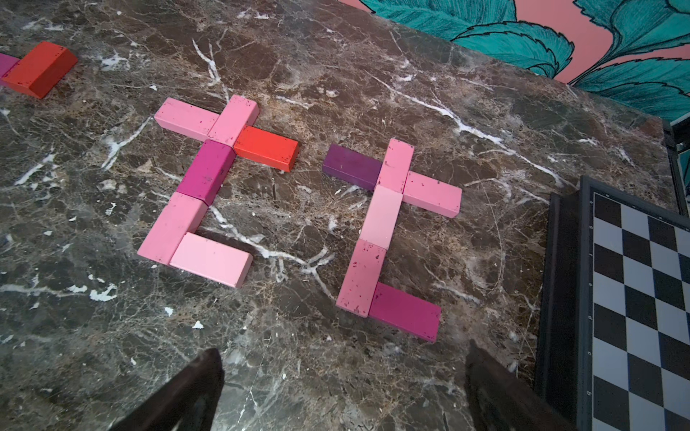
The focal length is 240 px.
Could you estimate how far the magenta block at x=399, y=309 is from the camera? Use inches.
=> Looks like 8.3 in.
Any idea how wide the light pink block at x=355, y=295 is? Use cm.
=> Roughly 2.8 cm.
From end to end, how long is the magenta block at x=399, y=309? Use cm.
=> Somewhere around 6.1 cm.
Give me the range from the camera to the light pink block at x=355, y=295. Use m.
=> Depth: 0.212 m.
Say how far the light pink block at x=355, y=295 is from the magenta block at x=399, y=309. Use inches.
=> That's roughly 1.5 in.
